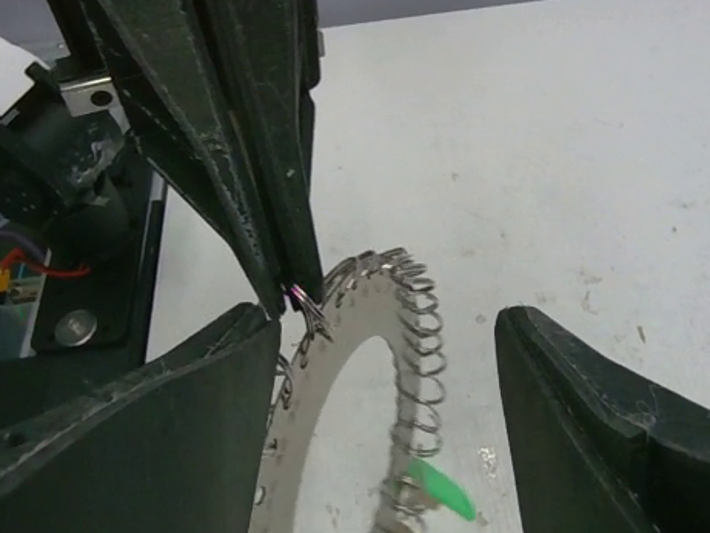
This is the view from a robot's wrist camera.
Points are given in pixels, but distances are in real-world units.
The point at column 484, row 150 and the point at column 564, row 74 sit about 0.12 m from each other.
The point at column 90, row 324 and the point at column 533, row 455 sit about 0.45 m from each other.
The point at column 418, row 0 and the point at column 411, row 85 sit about 0.16 m from each other.
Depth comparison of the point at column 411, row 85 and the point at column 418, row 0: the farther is the point at column 418, row 0.
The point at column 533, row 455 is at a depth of 0.11 m.
